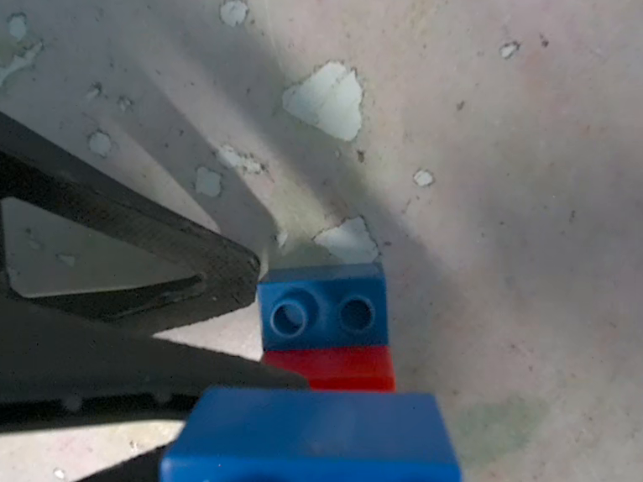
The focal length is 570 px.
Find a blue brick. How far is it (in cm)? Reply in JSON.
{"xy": [322, 308], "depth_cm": 13.6}
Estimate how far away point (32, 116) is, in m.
0.16
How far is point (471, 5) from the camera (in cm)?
14.4
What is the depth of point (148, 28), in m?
0.15
